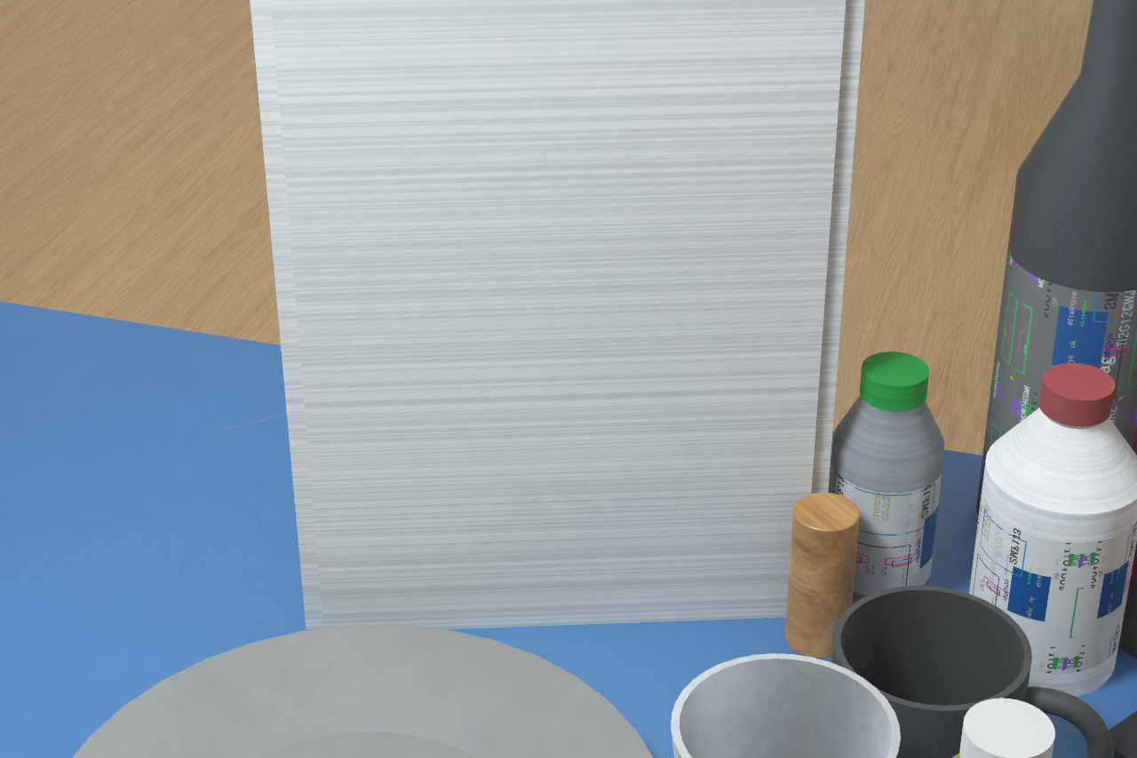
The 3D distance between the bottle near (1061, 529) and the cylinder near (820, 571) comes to 0.109 m.
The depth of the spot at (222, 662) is 0.922 m.
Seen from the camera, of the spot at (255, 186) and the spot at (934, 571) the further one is the spot at (255, 186).
